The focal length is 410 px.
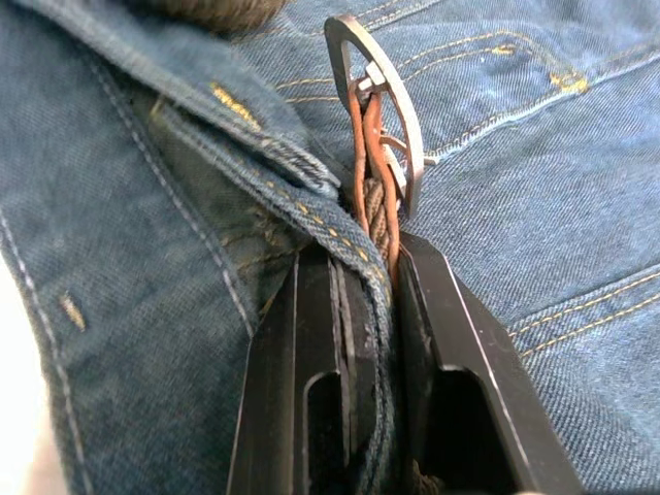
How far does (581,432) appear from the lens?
0.083 metres

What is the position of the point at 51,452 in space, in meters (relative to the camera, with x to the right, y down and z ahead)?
(-0.049, 0.036, 0.069)

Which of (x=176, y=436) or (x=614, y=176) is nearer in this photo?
(x=176, y=436)

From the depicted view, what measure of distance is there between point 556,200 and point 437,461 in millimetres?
86

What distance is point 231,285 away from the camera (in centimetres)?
8.8

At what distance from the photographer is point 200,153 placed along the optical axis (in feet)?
0.310

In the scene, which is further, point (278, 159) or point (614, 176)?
point (614, 176)

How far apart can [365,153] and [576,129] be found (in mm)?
90

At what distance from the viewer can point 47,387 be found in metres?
0.074

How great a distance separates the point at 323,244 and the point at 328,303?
1.3 centimetres

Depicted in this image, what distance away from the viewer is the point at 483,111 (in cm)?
12.8

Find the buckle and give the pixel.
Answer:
(388, 112)

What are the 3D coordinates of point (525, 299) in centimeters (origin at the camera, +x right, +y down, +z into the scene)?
(4.8, 1.3, 9.9)

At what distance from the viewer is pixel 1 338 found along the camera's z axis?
77mm

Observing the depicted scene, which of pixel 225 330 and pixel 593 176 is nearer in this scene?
pixel 225 330

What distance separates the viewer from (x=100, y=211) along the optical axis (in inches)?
3.64

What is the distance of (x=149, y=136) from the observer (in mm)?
101
